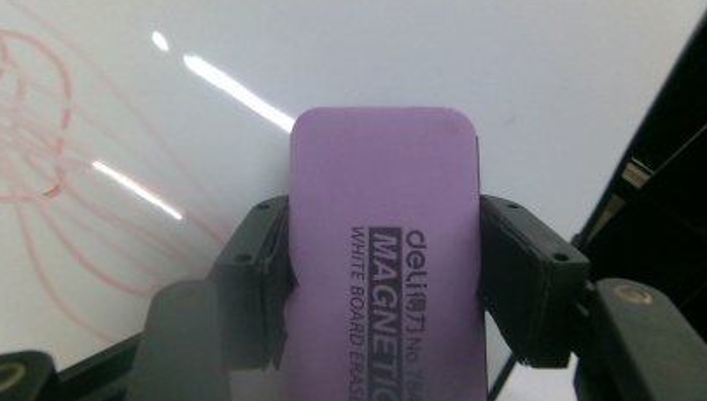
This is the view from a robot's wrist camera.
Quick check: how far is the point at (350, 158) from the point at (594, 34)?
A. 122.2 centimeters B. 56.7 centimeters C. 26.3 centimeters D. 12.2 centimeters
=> D. 12.2 centimeters
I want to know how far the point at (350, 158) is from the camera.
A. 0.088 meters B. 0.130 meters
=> A. 0.088 meters
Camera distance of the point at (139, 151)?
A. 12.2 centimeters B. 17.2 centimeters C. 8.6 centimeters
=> A. 12.2 centimeters
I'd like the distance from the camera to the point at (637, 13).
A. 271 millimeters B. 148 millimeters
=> B. 148 millimeters
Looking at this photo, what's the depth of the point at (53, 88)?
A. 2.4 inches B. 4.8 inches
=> B. 4.8 inches
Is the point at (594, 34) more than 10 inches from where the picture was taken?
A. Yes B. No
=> B. No
